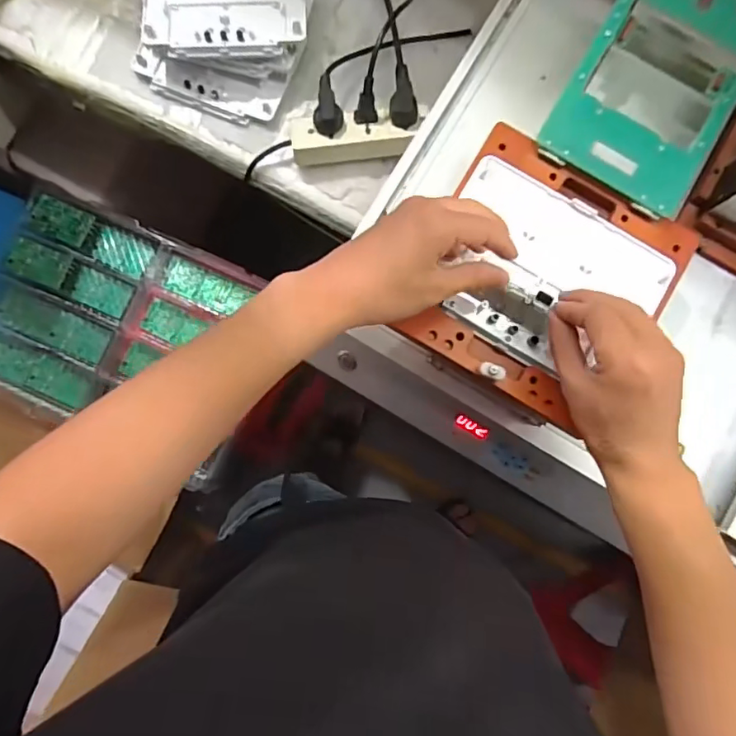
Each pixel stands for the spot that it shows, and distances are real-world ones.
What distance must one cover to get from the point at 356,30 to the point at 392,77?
10.2cm

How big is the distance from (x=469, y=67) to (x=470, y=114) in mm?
48

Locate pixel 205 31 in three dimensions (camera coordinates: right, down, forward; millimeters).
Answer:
(-186, -385, 612)

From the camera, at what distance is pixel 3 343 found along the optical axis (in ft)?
3.037

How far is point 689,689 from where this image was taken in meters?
0.325

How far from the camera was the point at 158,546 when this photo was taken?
0.997m

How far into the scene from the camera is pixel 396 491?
1.399 m

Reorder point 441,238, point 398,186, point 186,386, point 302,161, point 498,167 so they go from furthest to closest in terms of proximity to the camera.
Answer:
point 302,161
point 398,186
point 498,167
point 441,238
point 186,386

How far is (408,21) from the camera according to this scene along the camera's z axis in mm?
691

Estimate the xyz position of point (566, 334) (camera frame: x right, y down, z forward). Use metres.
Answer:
(0.145, -0.024, 0.391)

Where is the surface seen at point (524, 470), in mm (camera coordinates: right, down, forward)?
(149, 98, 510)

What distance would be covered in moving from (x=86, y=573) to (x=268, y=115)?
1.828 feet

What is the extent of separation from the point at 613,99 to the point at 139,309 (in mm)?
761

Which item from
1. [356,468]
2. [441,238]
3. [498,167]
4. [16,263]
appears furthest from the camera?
[356,468]

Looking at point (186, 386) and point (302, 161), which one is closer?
point (186, 386)

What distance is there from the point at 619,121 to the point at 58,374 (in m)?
0.900

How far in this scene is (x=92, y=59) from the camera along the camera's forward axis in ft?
2.193

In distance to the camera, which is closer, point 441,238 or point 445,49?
point 441,238

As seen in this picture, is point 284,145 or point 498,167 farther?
point 284,145

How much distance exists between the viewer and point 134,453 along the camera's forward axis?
30.9 cm

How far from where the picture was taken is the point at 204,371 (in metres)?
0.324

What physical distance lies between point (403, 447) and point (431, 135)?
38.15 inches

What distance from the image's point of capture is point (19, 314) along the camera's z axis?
3.081 ft
